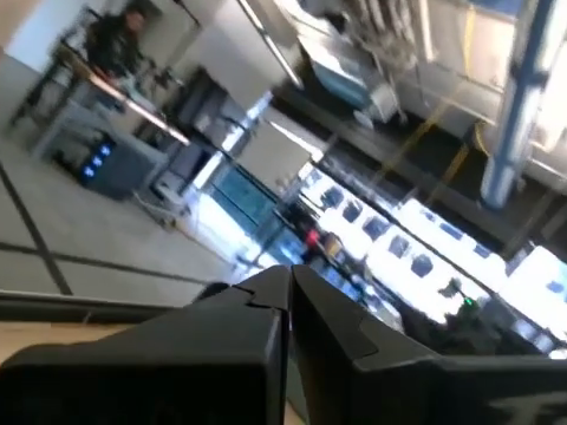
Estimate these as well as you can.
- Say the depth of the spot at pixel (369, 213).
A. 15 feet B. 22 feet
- A.
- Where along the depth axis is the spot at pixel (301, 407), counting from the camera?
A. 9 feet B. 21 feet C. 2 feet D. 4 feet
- C.
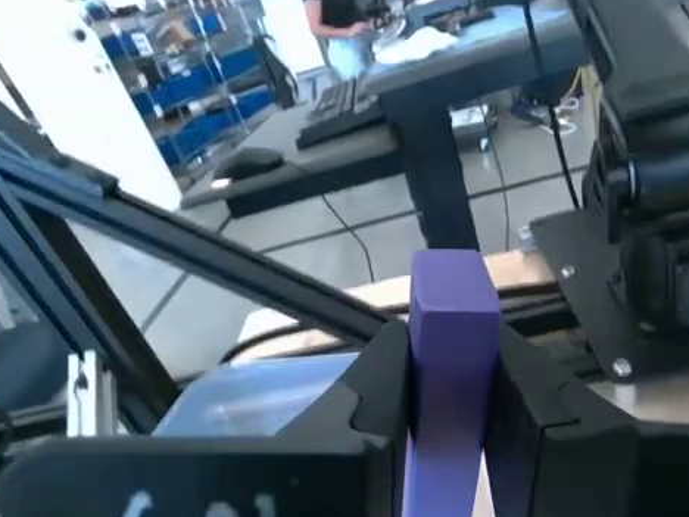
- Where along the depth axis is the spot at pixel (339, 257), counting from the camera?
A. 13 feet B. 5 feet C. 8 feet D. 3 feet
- C.
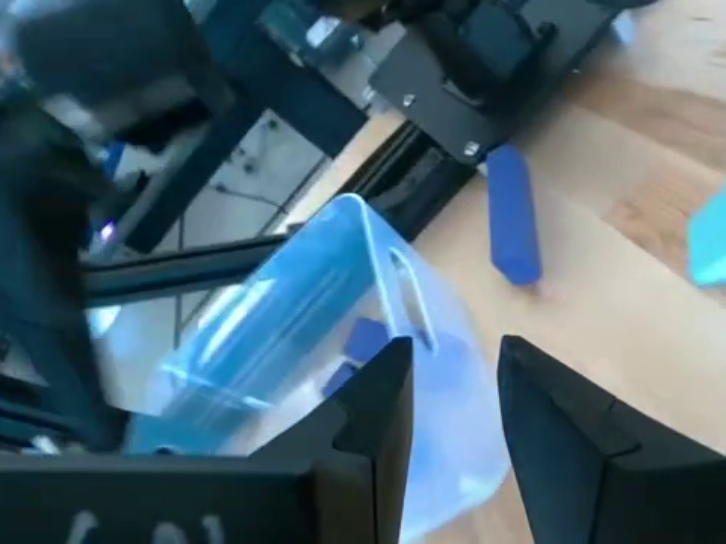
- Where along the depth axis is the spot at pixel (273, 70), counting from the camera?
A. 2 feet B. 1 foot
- A.
